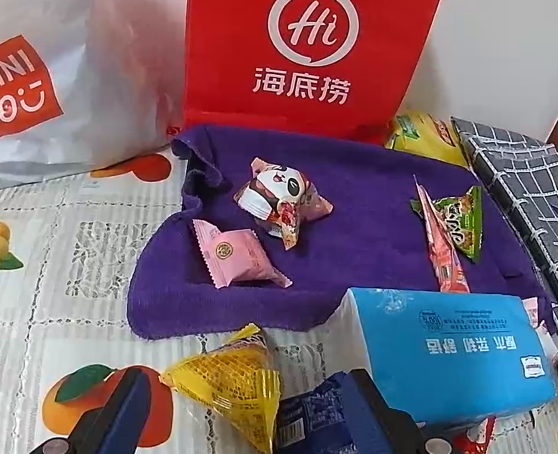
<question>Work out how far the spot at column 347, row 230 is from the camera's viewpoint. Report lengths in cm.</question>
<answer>32.6 cm</answer>
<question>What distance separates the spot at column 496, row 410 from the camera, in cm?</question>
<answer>16.9 cm</answer>
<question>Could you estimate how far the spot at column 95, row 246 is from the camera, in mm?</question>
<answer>261 mm</answer>
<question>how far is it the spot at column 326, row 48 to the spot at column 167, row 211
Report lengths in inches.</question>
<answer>8.3 in</answer>
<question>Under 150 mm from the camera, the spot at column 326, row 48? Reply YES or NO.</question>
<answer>NO</answer>
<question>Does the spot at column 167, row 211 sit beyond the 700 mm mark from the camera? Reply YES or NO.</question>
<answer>NO</answer>
